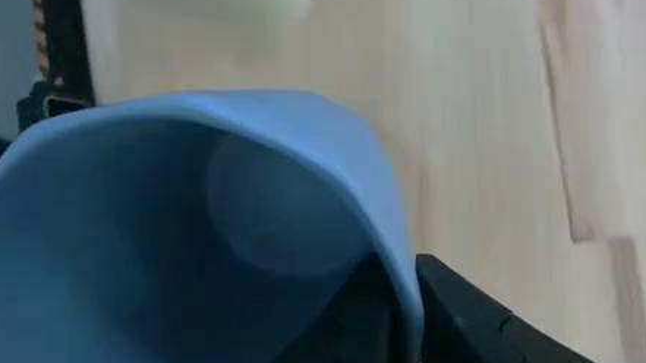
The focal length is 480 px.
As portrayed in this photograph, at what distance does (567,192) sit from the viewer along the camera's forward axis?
13.03 inches

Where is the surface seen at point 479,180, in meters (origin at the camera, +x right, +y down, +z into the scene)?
(0.117, -0.001, 0.346)

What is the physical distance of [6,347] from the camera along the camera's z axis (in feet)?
0.333

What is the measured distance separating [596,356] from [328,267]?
0.886 ft

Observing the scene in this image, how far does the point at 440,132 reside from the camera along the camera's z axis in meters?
0.354

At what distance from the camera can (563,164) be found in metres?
0.332

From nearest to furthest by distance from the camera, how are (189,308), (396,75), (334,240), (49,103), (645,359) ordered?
1. (189,308)
2. (334,240)
3. (396,75)
4. (645,359)
5. (49,103)

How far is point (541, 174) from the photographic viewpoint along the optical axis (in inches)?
13.21

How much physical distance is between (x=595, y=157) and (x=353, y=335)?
32.5 cm

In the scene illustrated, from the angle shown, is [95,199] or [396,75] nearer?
[95,199]

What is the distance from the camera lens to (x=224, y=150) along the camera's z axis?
161 millimetres

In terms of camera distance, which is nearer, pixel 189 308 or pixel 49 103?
pixel 189 308

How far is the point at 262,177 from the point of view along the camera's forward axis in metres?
0.166

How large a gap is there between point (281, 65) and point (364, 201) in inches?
6.55

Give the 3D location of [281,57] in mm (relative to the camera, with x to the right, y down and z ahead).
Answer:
(-19, -59, 232)

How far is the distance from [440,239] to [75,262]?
279 millimetres

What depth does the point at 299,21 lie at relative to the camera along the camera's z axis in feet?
0.751

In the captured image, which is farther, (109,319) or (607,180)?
(607,180)

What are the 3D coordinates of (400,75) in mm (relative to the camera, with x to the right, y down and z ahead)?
(36, -48, 217)

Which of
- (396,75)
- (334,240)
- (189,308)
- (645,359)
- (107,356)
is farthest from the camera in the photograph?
(645,359)

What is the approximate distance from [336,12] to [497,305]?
0.180 meters

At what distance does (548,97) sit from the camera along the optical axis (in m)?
0.335

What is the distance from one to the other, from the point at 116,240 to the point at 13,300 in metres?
0.027
